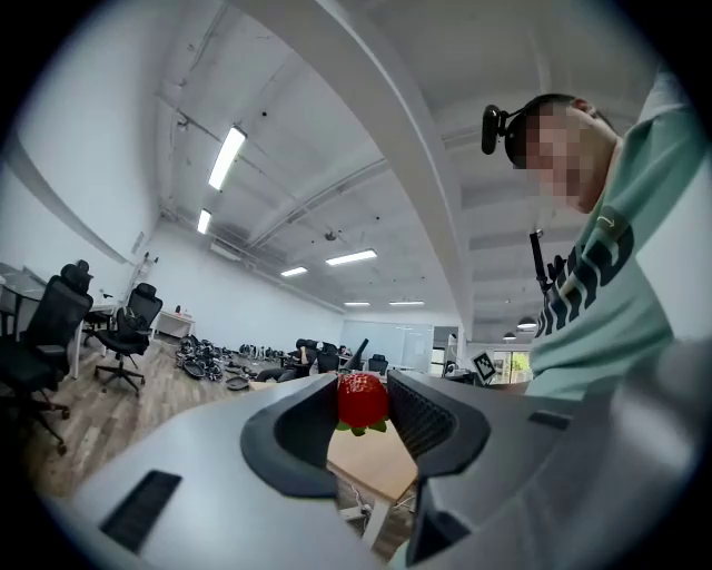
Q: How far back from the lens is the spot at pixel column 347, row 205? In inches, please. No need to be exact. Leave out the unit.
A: 117
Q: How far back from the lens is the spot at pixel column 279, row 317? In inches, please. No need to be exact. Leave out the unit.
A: 224
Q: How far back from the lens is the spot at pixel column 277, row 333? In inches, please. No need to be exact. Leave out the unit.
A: 218
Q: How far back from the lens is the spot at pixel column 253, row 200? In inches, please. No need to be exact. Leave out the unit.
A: 114
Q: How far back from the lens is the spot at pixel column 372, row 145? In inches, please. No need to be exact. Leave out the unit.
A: 68
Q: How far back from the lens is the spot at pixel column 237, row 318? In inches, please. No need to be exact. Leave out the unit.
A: 179
